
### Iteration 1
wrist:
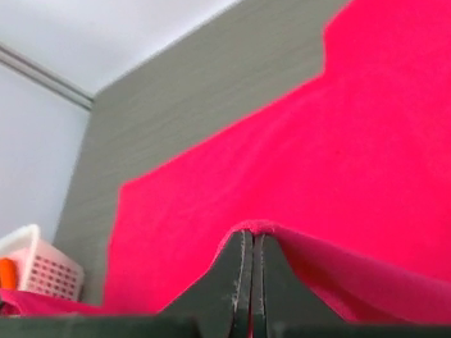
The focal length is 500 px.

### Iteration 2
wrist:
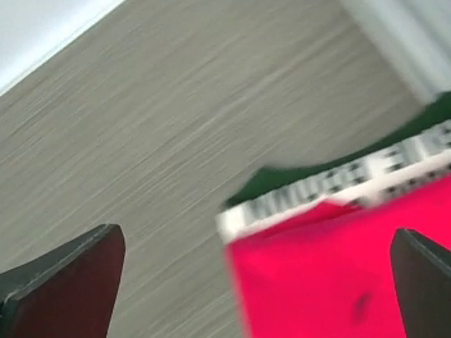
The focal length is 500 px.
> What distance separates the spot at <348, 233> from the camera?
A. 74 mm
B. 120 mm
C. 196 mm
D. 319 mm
D
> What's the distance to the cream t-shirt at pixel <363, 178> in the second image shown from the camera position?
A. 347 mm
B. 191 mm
A
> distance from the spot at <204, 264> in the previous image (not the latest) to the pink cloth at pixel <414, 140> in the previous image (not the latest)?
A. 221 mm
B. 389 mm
B
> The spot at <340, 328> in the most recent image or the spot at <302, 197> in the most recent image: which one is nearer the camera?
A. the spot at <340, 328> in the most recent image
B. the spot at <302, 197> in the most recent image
A
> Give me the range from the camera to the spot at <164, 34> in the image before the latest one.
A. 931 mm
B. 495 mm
A
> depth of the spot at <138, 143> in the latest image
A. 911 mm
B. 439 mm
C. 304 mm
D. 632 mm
B
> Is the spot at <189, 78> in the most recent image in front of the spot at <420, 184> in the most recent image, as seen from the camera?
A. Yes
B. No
B
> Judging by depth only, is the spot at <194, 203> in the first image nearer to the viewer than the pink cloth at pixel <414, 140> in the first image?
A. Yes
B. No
B
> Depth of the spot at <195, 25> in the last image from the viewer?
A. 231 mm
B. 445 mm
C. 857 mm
B
